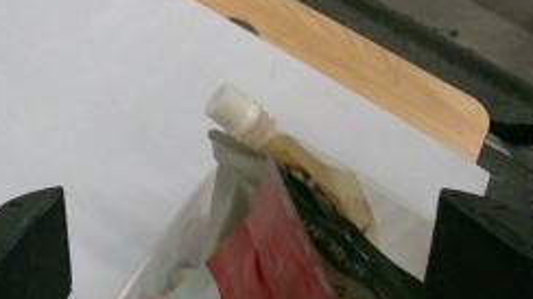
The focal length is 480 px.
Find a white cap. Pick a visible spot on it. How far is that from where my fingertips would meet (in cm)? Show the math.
Where the fingertips would meet: pixel (244, 210), depth ≈ 11.2 cm
White cap: pixel (232, 110), depth ≈ 19.5 cm
Forward = object depth − fingertip depth = 19.5 − 11.2 = 8.3 cm
Right of the fingertips ≈ 0.2 cm
Down from the fingertips ≈ -3.6 cm
Distance = √(forward² + right² + down²) = √(8.3² + 0.2² + (-3.6)²) = 9.0 cm
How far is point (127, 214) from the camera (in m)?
0.334
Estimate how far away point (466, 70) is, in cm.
131.0
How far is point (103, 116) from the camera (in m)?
0.367
